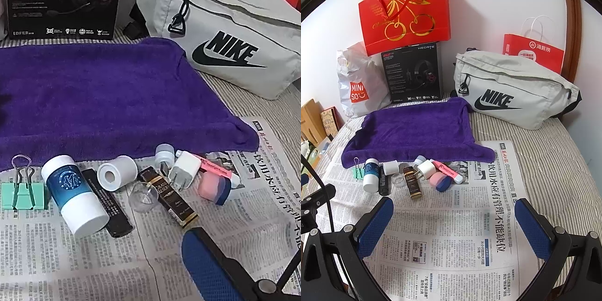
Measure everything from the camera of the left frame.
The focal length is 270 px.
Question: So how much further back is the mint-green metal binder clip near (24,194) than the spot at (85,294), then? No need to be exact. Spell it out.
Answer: four centimetres

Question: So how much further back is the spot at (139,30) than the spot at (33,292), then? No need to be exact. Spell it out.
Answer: thirty-six centimetres

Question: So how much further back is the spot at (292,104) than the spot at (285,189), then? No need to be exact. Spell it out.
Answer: twenty centimetres

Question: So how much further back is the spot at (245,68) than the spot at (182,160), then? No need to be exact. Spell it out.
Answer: seventeen centimetres

